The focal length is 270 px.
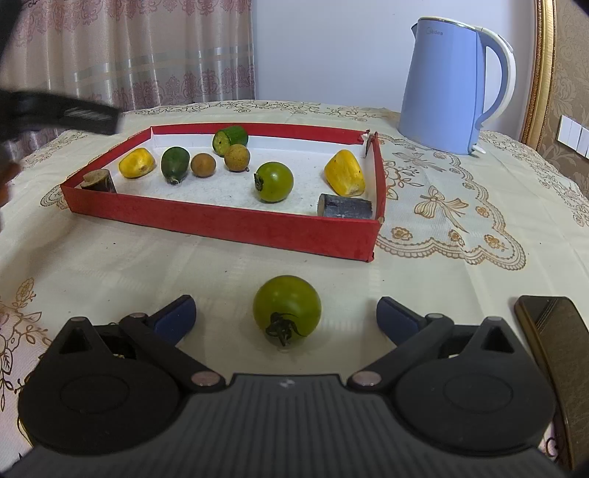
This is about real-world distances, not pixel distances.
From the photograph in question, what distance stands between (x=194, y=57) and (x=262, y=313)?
4.119 feet

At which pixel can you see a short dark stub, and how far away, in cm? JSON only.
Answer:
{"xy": [98, 180], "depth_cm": 21.7}

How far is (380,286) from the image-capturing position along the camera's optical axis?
168mm

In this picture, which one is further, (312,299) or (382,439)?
(312,299)

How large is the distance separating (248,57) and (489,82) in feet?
3.681

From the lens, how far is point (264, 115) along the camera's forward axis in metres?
0.493

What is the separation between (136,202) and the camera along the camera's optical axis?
0.196 m

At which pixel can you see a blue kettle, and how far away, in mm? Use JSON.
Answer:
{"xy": [447, 88], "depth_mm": 335}

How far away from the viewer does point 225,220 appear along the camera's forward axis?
18.7 centimetres

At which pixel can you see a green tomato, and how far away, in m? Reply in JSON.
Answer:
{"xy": [286, 310], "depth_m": 0.127}

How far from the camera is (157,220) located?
0.673 feet

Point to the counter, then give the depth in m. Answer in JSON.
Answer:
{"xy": [147, 265], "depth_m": 0.182}

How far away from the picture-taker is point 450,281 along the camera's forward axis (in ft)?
0.551

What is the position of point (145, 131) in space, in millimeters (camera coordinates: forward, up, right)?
(347, 149, -206)

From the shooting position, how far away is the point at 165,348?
67 millimetres

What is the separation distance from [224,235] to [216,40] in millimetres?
1259

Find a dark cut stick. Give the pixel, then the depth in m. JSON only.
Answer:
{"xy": [346, 207], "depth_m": 0.177}

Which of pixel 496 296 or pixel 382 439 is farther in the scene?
pixel 496 296

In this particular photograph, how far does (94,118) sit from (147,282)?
0.115 metres

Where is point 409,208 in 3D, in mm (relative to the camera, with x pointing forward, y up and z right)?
(240, 23, 116)

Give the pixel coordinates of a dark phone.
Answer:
[556, 353]

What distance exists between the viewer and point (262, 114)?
499 millimetres

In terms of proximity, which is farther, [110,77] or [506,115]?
[110,77]
